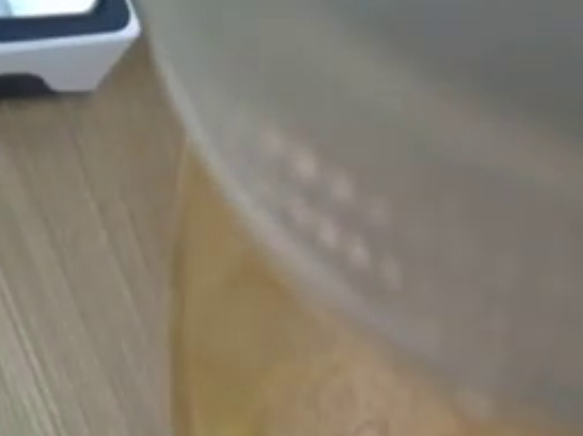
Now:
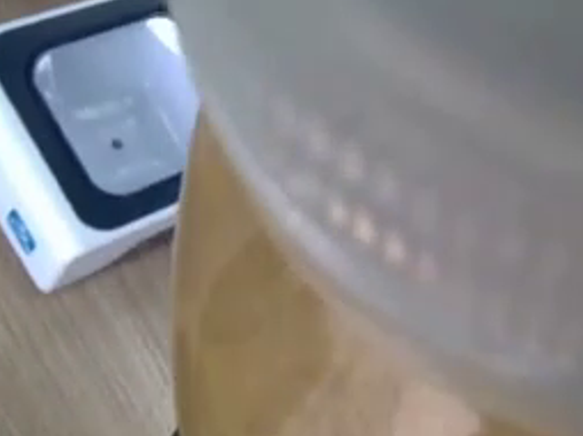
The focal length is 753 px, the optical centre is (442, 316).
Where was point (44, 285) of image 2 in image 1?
out of view
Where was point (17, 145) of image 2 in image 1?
out of view
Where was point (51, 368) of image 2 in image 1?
out of view
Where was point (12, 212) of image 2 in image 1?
out of view
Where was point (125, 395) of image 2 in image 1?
out of view
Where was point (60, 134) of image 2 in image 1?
out of view
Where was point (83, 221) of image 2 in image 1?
out of view
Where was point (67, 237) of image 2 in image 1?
out of view
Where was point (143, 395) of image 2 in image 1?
out of view
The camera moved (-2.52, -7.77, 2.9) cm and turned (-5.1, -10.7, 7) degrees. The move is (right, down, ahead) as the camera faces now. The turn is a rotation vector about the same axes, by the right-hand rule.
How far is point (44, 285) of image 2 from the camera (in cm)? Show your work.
Match in image 1: out of view, so can't triangulate
Depth by eye ≈ 31.4 cm
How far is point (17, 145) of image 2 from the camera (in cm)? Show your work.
Match in image 1: out of view, so can't triangulate
Depth by eye ≈ 27.4 cm
